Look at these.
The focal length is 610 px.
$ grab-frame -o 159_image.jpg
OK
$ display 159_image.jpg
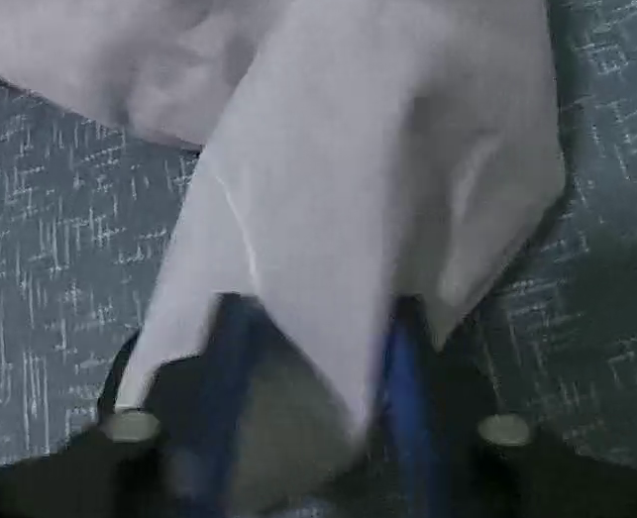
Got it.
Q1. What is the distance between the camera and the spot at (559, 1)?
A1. approx. 18.2 cm

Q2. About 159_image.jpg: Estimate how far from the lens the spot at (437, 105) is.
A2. approx. 11.7 cm

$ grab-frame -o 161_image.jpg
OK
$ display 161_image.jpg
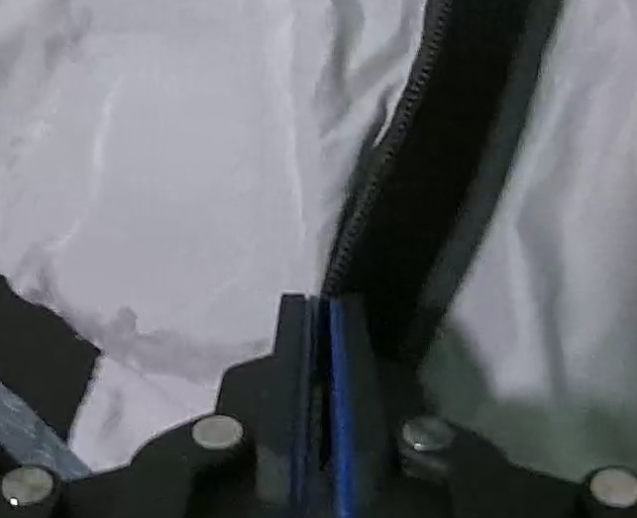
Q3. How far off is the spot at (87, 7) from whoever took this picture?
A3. approx. 21.4 cm

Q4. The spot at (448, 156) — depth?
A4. approx. 13.7 cm

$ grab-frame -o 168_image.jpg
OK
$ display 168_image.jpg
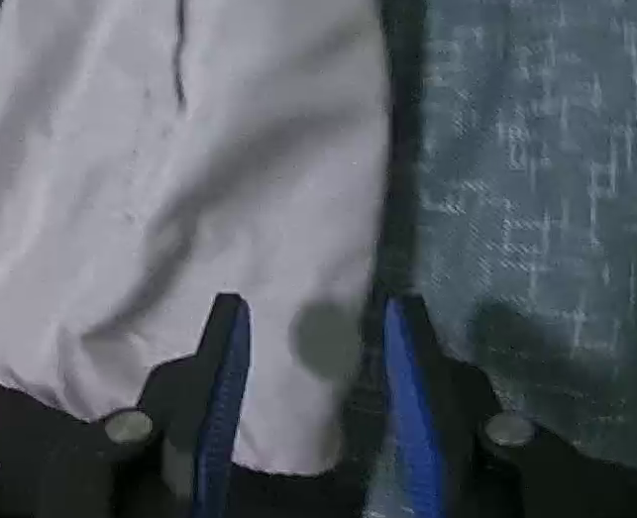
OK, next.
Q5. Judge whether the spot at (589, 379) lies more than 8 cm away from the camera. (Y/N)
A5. Y

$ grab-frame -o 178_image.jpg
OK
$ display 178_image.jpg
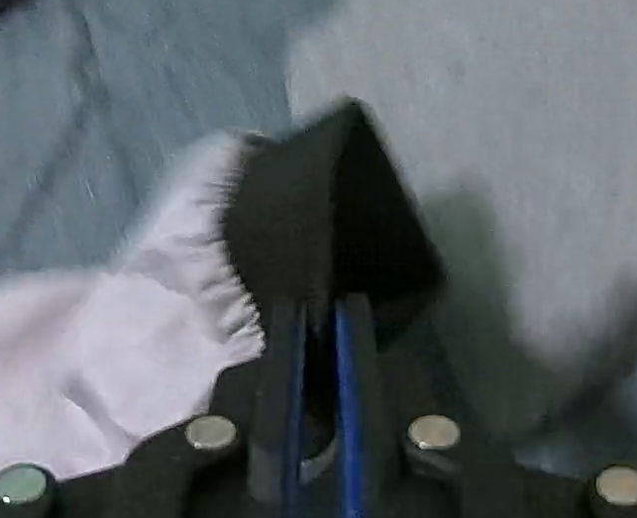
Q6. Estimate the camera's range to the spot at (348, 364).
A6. approx. 10.1 cm

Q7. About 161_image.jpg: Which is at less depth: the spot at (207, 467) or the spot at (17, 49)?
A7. the spot at (207, 467)

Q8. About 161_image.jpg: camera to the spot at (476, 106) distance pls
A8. approx. 13.5 cm

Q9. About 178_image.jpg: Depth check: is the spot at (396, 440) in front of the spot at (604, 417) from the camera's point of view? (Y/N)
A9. Y

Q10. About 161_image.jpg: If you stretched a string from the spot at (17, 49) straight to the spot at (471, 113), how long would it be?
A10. approx. 20.2 cm

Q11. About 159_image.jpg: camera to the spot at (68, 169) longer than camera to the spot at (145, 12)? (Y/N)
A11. Y

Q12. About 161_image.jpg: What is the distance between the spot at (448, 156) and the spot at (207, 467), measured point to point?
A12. approx. 9.0 cm

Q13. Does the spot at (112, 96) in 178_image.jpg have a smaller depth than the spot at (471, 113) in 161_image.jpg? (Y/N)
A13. N

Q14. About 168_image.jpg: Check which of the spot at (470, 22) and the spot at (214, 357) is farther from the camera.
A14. the spot at (470, 22)

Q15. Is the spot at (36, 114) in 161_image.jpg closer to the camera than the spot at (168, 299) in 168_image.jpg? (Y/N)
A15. N

